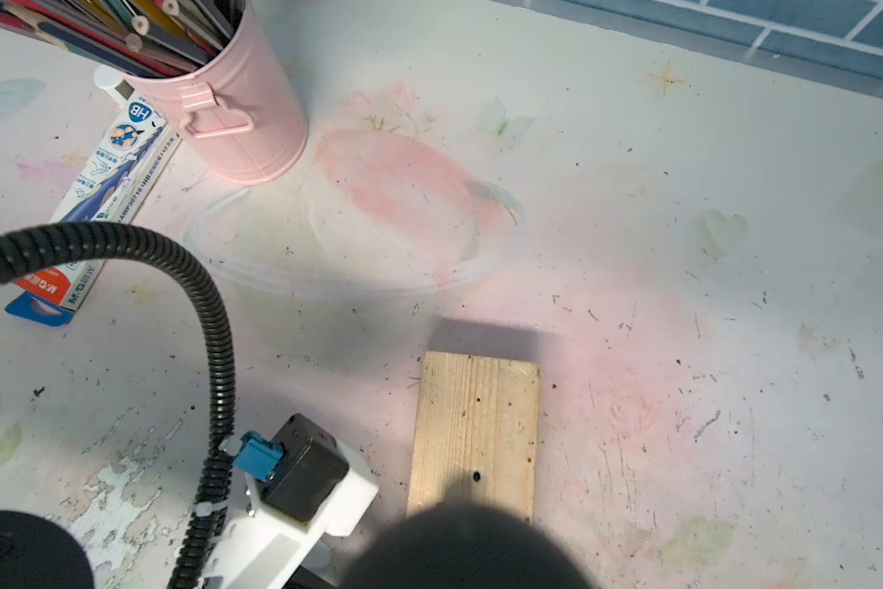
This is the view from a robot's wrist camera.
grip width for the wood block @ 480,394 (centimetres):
7.9
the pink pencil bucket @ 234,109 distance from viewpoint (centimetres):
29.2
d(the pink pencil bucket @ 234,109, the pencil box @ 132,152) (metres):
0.146
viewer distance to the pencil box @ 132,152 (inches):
14.6
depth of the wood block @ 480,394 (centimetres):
29.6
